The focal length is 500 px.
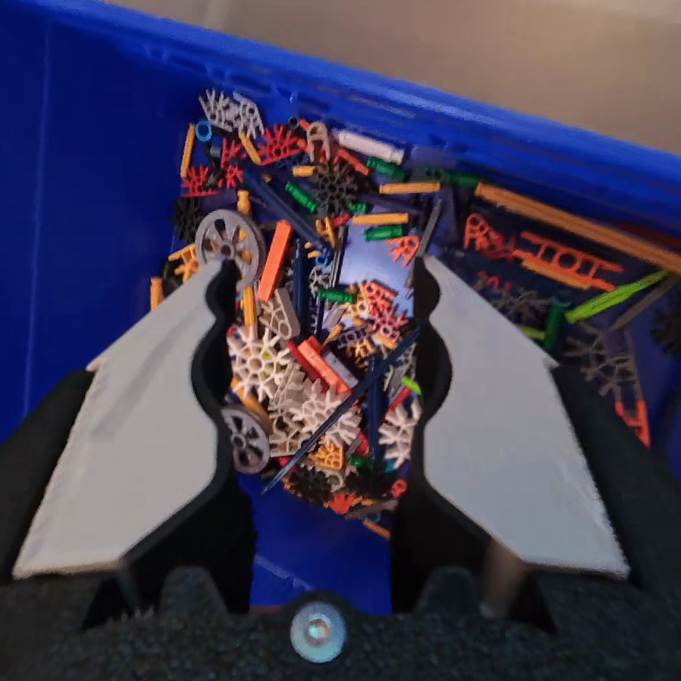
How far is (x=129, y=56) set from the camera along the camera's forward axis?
0.185 metres

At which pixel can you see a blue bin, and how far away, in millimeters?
(95,234), 212 millimeters

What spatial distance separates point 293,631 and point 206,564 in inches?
1.05

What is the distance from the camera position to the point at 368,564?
24.5 cm

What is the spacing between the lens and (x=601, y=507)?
7.0cm

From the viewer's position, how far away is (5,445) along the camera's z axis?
0.077 metres

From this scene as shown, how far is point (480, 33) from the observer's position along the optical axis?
0.596ft

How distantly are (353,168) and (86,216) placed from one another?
114 millimetres

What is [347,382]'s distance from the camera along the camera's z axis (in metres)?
0.231

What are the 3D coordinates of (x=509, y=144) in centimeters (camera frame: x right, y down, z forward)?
(3.7, -4.4, 10.9)

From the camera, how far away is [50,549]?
0.208ft

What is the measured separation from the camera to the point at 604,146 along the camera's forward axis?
0.302ft

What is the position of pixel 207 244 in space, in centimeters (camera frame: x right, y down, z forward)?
(-6.5, -4.7, 23.8)

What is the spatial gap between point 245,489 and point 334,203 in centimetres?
15.6
